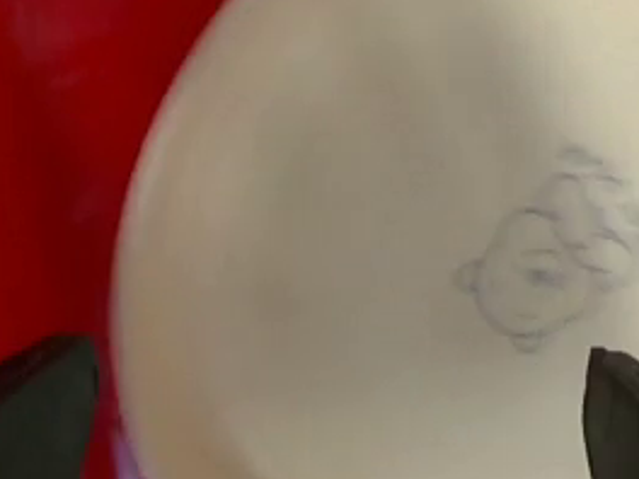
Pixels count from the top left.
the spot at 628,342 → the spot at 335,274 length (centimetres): 7.3
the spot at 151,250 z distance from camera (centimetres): 18.5
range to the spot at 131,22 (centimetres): 18.9
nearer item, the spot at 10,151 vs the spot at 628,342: spot at 10,151
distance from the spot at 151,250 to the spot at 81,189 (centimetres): 2.4
